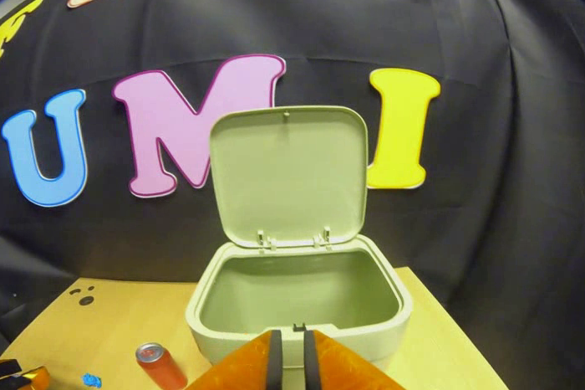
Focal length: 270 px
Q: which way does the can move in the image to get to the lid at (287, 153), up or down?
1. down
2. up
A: 2.
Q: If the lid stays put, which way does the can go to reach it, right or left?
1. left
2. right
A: 2.
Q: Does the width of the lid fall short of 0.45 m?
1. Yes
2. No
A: 1.
